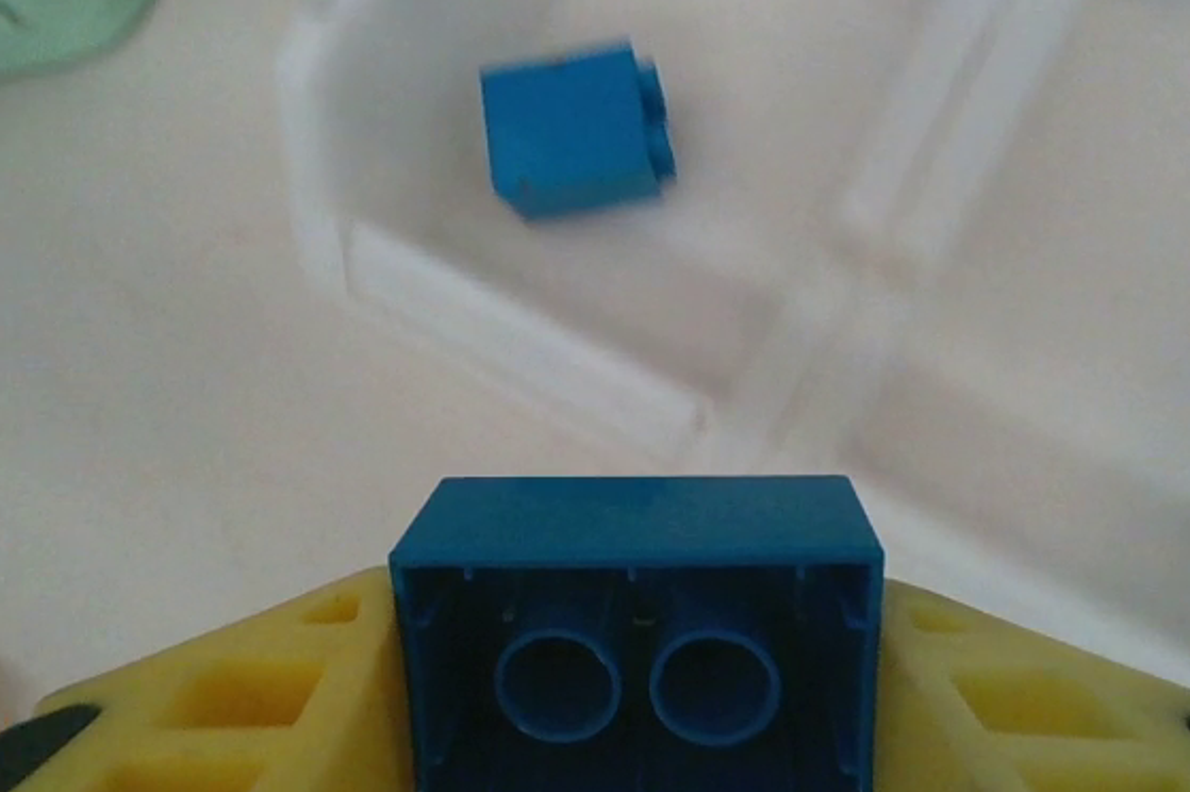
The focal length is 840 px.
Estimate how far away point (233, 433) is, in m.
0.239
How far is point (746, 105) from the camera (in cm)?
22.7
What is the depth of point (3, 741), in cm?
6.0
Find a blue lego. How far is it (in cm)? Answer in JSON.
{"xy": [641, 652], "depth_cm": 8.8}
